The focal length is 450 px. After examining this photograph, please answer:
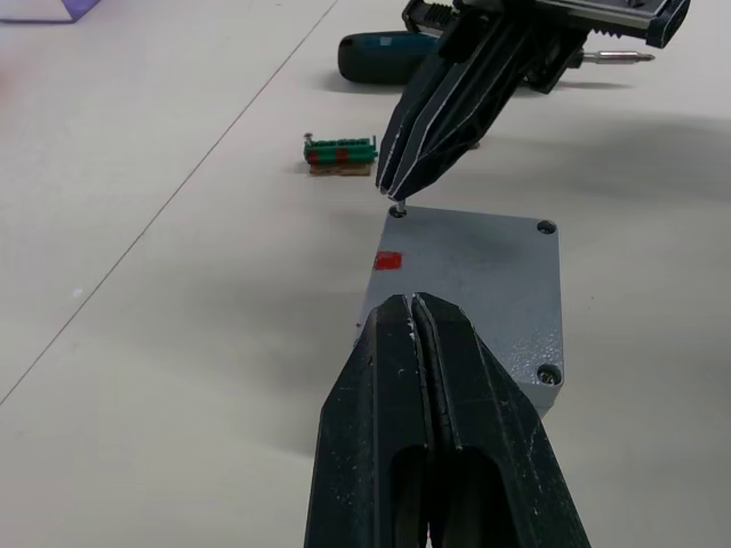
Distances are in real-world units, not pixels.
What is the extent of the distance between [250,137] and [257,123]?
16 millimetres

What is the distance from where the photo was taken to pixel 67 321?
9.69 inches

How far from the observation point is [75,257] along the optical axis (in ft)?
0.898

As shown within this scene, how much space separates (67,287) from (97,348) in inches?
2.07

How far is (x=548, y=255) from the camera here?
169 millimetres

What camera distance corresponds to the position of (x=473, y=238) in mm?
170

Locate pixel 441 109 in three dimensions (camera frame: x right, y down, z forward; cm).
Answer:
(2.6, -5.4, 15.3)

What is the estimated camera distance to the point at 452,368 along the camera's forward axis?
2.62 inches

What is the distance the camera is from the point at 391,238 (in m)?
0.166

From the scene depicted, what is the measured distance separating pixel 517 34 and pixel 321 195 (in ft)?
0.519

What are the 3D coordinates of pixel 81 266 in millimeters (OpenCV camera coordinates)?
(-168, -2, 269)

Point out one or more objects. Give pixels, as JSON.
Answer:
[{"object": "electric screwdriver", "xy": [383, 55]}]

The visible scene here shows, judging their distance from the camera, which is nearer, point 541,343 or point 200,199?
point 541,343

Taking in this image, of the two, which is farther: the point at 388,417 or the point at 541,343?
the point at 541,343

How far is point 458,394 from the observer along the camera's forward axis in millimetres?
63

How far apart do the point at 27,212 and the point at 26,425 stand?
0.158 m

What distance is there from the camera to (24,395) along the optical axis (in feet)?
0.729

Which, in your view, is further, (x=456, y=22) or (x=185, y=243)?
(x=185, y=243)
